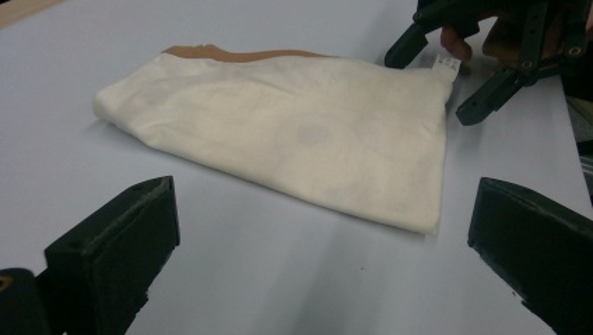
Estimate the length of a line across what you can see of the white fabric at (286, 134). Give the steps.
Actual span ≈ 23.2 cm
Edges: (98, 114), (443, 152)
Span in pixels = √((443 − 98)² + (152 − 114)²) = 347 px
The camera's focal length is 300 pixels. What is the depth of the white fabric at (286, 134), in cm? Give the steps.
Distance = focal length × actual span ÷ span in pixels = 300 × 23.2 ÷ 347 = 20.1 cm
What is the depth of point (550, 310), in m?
0.066
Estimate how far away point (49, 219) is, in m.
0.168
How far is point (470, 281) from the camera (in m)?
0.164
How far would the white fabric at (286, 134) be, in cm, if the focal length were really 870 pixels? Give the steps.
Distance = focal length × actual span ÷ span in pixels = 870 × 23.2 ÷ 347 = 58.2 cm
